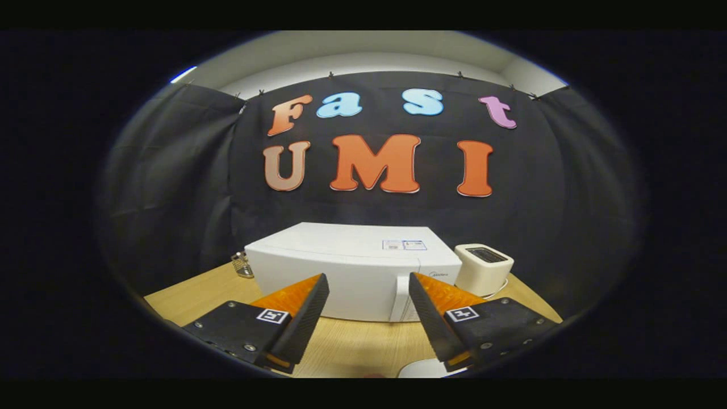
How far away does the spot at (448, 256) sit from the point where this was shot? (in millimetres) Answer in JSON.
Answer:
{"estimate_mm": 280}
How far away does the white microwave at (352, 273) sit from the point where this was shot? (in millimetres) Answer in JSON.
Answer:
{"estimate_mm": 283}
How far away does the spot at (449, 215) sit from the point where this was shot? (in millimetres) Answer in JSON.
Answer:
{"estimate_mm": 712}
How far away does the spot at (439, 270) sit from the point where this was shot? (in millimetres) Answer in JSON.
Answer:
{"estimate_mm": 263}
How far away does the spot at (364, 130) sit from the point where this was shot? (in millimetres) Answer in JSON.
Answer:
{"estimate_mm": 738}
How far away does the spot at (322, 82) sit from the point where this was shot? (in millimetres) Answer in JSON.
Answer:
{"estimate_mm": 748}
